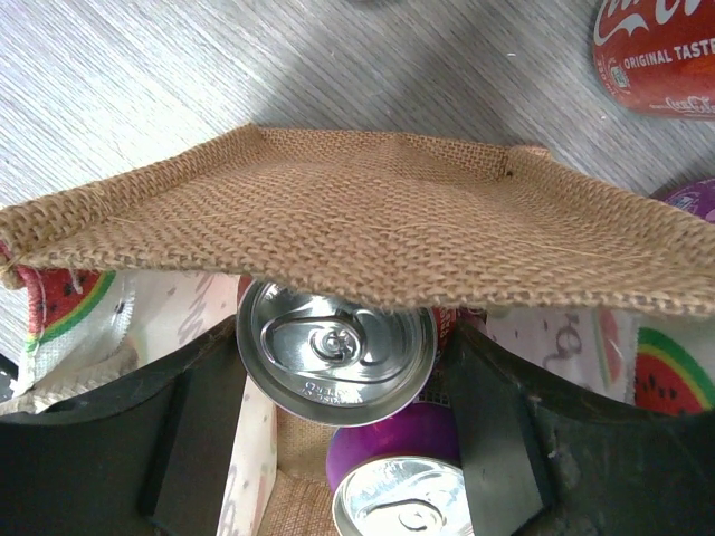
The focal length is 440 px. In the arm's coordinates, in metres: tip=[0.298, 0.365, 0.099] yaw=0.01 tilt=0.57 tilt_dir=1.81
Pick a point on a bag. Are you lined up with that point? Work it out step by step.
Bag: at (388, 220)
Where the gripper would land: (345, 325)
Gap right in the picture ~ 0.016 m
Gap up in the picture ~ 0.044 m
Picture right, in the arm's axes = (cos(yaw), sin(yaw)) = (cos(0.01), sin(0.01)) = (1.000, 0.010)
Picture up, in the arm's axes = (-sin(yaw), cos(yaw)) = (-0.010, 1.000)
Move = gap right * picture right + gap up * picture up = 0.016 * (1.000, 0.010) + 0.044 * (-0.010, 1.000) = (0.016, 0.044) m
New position = tip + move = (0.298, 0.365) + (0.016, 0.044) = (0.314, 0.409) m
Length of the move = sqrt(0.016**2 + 0.044**2) = 0.047 m
Lined up (within 0.02 m)? 0.047 >= 0.02, so no
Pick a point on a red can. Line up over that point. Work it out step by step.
Red can: at (654, 45)
Where the gripper would land: (345, 325)
Gap right in the picture ~ 0.089 m
Gap up in the picture ~ 0.086 m
Picture right, in the arm's axes = (cos(yaw), sin(yaw)) = (cos(0.01), sin(0.01)) = (1.000, 0.010)
Picture up, in the arm's axes = (-sin(yaw), cos(yaw)) = (-0.010, 1.000)
Move = gap right * picture right + gap up * picture up = 0.089 * (1.000, 0.010) + 0.086 * (-0.010, 1.000) = (0.088, 0.087) m
New position = tip + move = (0.298, 0.365) + (0.088, 0.087) = (0.386, 0.452) m
Length of the move = sqrt(0.088**2 + 0.087**2) = 0.124 m
Lined up before moving (within 0.02 m)? 0.124 >= 0.02, so no
